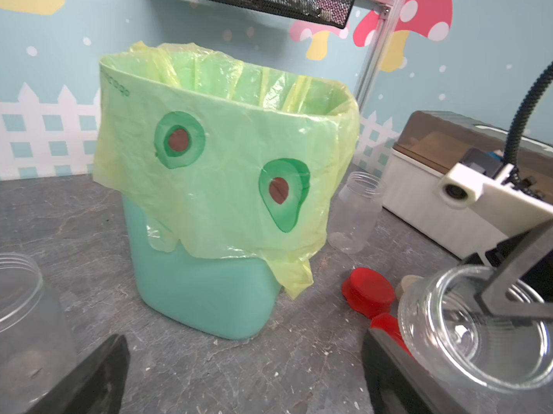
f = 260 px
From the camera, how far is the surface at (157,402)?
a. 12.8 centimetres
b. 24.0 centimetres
b
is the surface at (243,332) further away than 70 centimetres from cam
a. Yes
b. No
b
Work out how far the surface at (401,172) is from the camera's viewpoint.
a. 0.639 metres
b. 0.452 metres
a
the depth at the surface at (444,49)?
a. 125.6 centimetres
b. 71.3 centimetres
b
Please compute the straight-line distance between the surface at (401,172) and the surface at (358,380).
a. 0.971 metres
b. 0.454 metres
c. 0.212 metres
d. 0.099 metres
b
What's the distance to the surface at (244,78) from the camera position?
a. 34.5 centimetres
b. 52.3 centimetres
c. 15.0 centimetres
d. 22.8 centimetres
a
